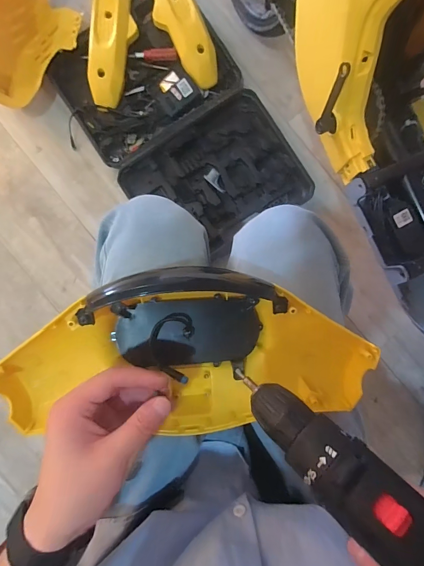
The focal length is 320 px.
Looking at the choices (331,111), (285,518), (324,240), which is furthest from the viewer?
(331,111)

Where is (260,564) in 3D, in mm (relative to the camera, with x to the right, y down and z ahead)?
(40, 236, 262)

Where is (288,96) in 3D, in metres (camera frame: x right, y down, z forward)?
(0.209, -0.507, 0.897)

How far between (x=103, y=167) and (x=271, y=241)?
66.0 centimetres

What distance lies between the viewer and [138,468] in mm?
347

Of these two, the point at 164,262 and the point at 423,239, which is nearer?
the point at 164,262

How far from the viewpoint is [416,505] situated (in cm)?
18.5

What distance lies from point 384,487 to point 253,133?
0.820 metres

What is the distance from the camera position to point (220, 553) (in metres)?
0.262

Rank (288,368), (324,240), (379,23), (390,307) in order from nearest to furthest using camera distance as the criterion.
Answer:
(288,368) < (324,240) < (379,23) < (390,307)

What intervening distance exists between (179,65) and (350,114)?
19.13 inches

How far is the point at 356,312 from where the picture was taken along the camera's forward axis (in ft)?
2.797

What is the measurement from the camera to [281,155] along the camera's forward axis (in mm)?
841

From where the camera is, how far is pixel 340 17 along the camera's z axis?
494 millimetres

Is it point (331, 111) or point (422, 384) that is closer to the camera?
point (331, 111)

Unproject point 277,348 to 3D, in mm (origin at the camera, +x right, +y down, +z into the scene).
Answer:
(73, 74, 358)

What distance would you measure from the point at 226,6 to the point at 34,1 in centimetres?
51.6

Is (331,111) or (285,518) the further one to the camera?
(331,111)

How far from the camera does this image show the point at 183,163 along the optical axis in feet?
2.788

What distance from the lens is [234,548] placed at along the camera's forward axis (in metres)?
0.270

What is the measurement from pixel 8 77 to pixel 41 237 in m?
0.391

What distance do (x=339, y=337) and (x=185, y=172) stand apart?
2.129 feet

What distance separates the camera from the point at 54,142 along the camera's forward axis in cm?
88.6
